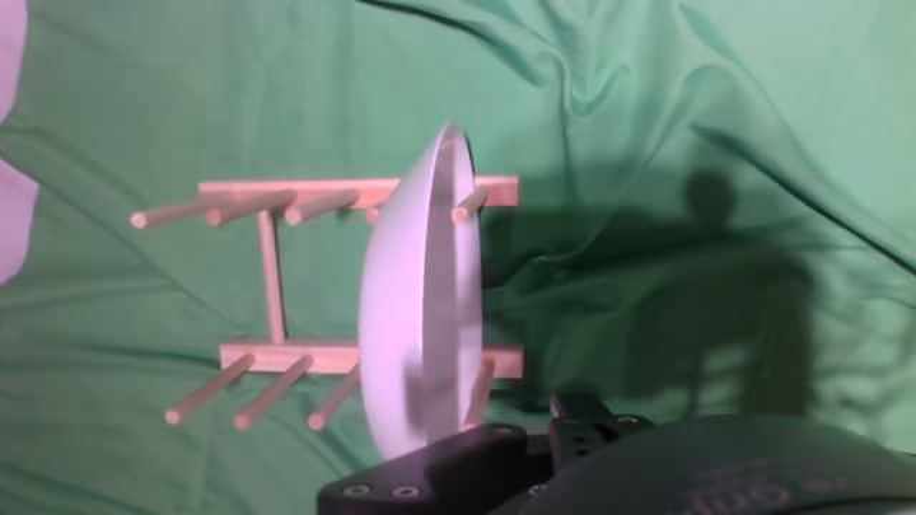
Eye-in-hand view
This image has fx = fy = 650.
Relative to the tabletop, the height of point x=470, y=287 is 1.9 cm.
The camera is 41.0 cm above the tabletop.
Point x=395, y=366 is 18.2 cm above the tabletop.
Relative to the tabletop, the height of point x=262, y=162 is 0.0 cm.
